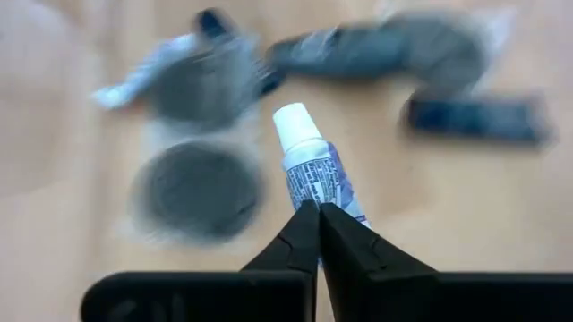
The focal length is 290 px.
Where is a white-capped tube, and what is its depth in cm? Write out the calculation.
Location: (312, 168)
Opposite edges: (287, 184), (340, 160)
Size in the image = √((340 - 287)² + (184 - 160)²) = 58 px
True size ≈ 2.4 cm
Depth = focal length × true size / size in the image = 290 × 2.4 / 58 = 12.0 cm
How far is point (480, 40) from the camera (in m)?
0.237
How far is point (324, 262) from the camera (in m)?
0.092
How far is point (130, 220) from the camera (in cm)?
22.2
